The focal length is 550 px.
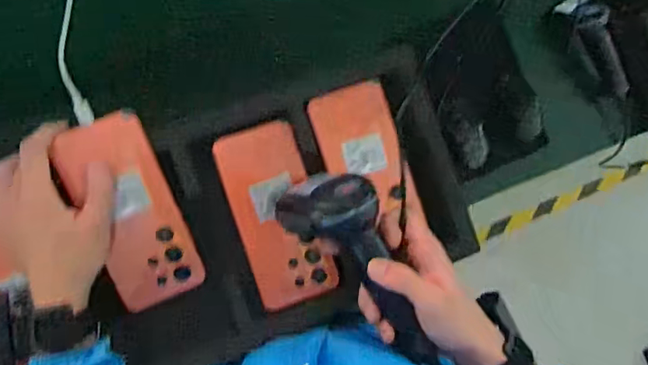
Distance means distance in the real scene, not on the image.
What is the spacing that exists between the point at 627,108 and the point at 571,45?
5.54 inches

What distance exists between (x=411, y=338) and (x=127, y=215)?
0.886 feet

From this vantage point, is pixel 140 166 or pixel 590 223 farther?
pixel 590 223

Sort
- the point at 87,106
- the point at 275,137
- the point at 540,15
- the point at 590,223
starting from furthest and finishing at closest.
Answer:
1. the point at 590,223
2. the point at 540,15
3. the point at 275,137
4. the point at 87,106

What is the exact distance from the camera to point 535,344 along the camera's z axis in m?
1.605

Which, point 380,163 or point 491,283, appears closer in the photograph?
point 380,163

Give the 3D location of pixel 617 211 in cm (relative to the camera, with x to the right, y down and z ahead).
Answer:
(88.0, 8.6, 166.1)

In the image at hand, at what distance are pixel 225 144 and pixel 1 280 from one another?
0.225m

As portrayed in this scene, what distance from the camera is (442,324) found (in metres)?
0.422

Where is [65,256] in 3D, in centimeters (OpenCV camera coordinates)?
(-21.1, 6.0, 45.0)

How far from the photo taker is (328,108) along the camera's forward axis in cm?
53.7

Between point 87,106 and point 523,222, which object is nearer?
point 87,106

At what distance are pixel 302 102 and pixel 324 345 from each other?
22.6 centimetres

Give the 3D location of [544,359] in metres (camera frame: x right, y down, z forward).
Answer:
(0.631, 0.506, 1.584)

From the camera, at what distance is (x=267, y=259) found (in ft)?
1.730

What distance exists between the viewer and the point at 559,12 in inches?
33.71

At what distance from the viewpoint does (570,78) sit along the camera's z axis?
87.3 cm

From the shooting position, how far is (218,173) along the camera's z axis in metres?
0.519

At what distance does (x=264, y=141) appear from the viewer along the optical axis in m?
0.525

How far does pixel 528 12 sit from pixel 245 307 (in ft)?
2.054

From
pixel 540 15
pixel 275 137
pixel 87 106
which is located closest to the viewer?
pixel 87 106

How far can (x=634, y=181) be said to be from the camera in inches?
65.44

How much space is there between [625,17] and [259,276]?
73.4cm
